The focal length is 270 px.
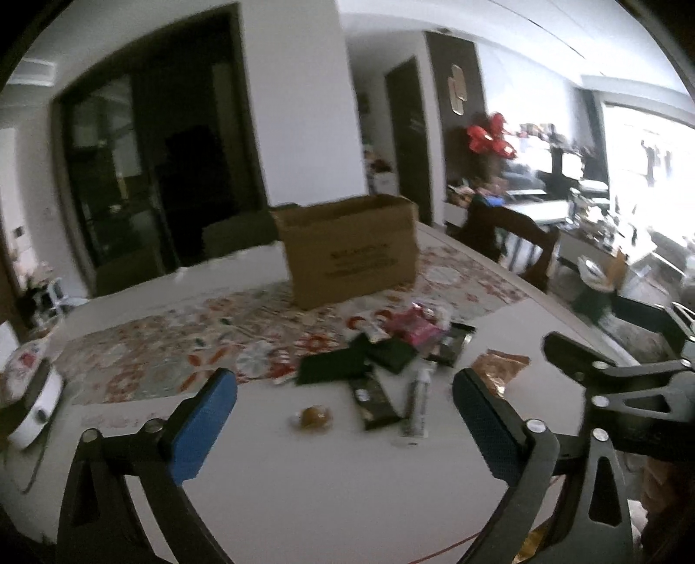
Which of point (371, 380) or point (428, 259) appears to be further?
point (428, 259)

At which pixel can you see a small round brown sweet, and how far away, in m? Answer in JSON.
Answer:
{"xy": [314, 417], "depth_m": 0.261}

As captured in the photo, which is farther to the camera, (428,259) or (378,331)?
(428,259)

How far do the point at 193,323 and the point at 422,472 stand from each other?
0.483 meters

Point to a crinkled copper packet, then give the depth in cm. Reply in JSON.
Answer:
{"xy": [500, 367], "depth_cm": 25.2}

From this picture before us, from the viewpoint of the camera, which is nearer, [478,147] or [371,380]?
[371,380]

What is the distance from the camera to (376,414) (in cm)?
25.5

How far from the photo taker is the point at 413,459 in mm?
214

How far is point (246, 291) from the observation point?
0.565 metres

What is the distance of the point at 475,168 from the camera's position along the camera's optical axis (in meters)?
2.414

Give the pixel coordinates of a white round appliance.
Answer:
(33, 412)

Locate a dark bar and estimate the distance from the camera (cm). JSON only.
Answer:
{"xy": [374, 401], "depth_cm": 27.1}

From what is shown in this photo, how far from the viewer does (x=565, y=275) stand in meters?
1.722

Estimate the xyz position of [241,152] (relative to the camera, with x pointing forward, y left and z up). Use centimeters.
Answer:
(137.4, 62.7, 86.8)

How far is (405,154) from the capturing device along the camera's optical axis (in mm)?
3105

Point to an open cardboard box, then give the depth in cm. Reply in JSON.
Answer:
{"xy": [350, 250], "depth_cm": 43.1}

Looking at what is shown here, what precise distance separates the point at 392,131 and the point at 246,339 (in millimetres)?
3733

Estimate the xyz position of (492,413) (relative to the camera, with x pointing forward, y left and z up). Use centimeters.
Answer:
(7.2, -4.9, -3.9)

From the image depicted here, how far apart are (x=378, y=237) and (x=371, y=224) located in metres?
0.028

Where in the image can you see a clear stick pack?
(418, 404)

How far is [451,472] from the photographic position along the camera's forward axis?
0.633 ft

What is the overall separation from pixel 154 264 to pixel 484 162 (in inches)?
116.99

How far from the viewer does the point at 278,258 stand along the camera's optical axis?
0.710 meters
